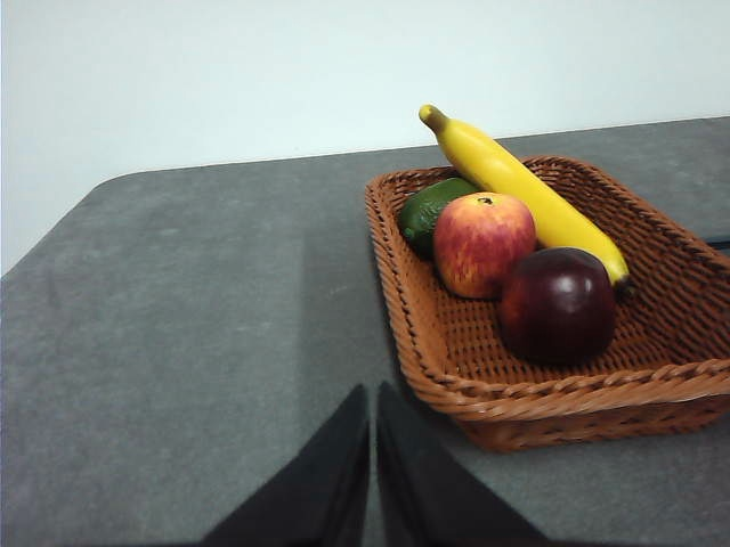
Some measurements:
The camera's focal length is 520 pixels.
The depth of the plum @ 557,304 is 26.8 cm.
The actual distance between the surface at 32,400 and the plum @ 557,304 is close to 31.2 cm.
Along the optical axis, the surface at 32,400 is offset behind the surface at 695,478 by 7.2 cm.
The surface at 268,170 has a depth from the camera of 67.6 cm.
